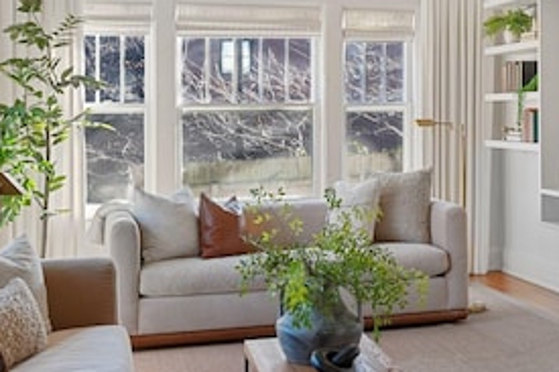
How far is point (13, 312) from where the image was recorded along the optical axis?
128 inches

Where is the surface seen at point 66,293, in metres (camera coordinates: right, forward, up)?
(-0.86, 3.88, -0.44)

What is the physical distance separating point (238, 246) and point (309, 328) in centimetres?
219

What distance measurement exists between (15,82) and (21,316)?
3.35 m

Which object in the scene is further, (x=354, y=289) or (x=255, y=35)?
(x=255, y=35)

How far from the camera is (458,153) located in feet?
22.7

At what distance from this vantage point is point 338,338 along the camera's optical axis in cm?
312

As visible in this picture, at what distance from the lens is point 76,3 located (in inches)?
253

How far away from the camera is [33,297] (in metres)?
3.50

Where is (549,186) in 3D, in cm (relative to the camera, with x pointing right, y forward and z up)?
(183, 592, 0)

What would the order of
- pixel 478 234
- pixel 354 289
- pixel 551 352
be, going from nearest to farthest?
pixel 354 289 → pixel 551 352 → pixel 478 234

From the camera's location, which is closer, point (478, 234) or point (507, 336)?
point (507, 336)

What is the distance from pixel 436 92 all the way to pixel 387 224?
1612 mm

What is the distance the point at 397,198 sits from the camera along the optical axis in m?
5.68

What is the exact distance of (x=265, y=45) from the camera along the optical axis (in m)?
6.91

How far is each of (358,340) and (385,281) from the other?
0.27 m

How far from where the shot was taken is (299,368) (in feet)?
10.5

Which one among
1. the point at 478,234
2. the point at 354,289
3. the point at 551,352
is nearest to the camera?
the point at 354,289

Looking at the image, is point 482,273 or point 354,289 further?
point 482,273

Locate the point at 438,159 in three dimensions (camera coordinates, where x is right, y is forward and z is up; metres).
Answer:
(1.24, 6.93, 0.21)

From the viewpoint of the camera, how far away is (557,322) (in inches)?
207

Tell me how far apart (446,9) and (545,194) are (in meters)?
1.80

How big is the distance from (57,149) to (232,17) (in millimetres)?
1563
